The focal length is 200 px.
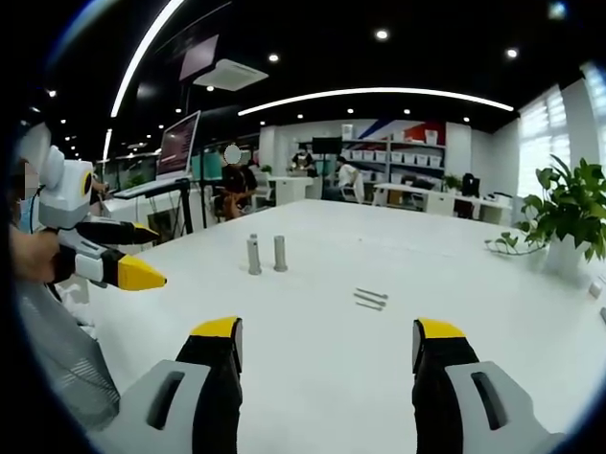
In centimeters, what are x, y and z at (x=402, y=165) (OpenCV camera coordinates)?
(258.5, -165.1, 471.9)

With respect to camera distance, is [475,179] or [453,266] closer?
[453,266]

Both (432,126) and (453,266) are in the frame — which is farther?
(432,126)

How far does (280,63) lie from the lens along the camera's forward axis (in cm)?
268.9

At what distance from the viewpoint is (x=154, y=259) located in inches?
15.56

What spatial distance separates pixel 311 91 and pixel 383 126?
91.78 inches

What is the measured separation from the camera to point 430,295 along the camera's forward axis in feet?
0.895

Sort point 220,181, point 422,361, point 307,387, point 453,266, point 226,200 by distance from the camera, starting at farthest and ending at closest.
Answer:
point 226,200, point 220,181, point 453,266, point 307,387, point 422,361

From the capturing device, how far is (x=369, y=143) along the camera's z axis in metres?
5.088

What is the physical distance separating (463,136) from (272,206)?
520.4 cm

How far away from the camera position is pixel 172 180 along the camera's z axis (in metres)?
0.570

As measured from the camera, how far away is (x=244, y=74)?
2536 mm

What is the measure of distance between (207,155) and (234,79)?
6.958 ft

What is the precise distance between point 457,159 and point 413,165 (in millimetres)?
1280

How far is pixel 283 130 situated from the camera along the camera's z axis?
5.998 metres

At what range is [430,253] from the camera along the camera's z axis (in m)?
0.436

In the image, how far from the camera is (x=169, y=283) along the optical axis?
30.4 cm

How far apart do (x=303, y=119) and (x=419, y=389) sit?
21.532ft

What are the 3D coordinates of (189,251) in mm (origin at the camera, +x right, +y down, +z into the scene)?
(-286, 59, 451)

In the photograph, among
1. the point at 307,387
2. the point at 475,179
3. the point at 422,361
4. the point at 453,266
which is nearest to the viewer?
the point at 422,361

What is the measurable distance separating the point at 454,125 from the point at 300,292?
6006 mm

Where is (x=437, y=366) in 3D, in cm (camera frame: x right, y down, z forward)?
(7.0, 7.5, 7.1)
